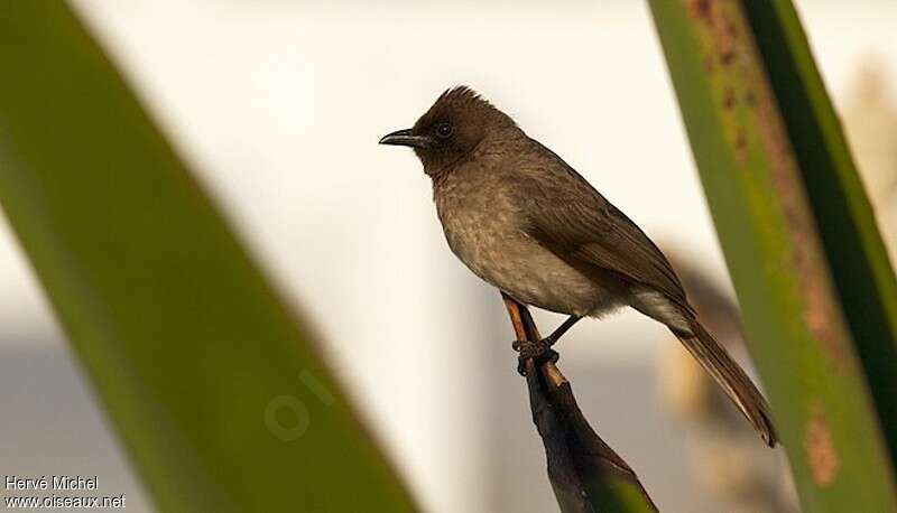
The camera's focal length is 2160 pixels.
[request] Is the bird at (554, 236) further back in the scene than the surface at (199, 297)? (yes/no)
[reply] yes
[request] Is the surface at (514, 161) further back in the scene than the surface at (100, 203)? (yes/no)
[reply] yes
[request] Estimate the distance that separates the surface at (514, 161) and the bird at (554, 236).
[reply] Around 3.4 cm, point to point.
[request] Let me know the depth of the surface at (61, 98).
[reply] I'd say 35.9 cm.
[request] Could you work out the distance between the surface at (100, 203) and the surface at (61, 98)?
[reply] About 1.9 cm apart.
